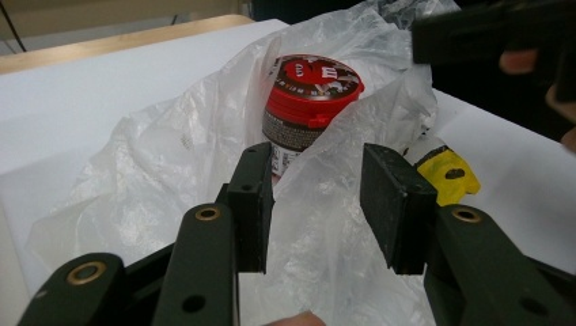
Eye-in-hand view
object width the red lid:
49 mm
